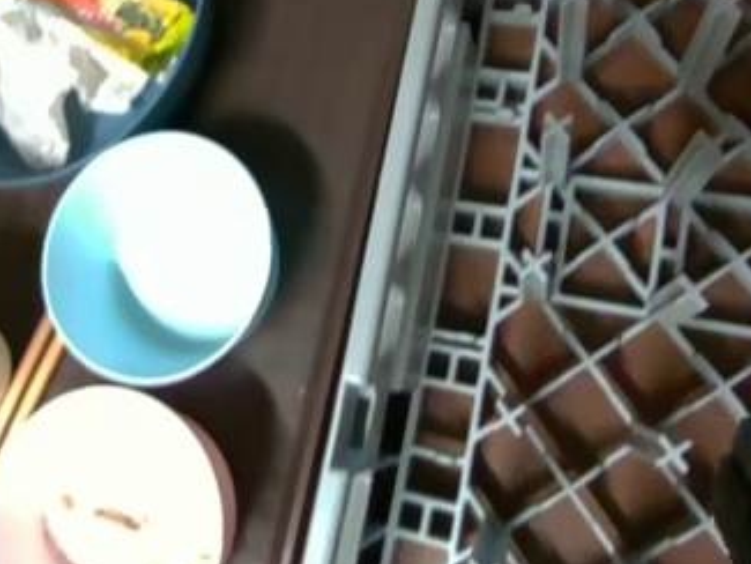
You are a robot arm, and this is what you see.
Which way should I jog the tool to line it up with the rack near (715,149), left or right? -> right
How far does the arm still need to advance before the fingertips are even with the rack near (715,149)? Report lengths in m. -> 0.179
